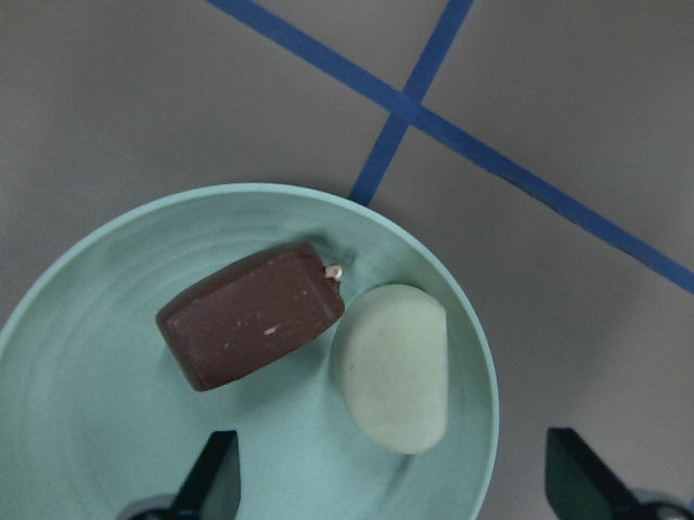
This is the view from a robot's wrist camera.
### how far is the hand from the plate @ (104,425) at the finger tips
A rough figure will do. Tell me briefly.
120 mm from the fingertips.

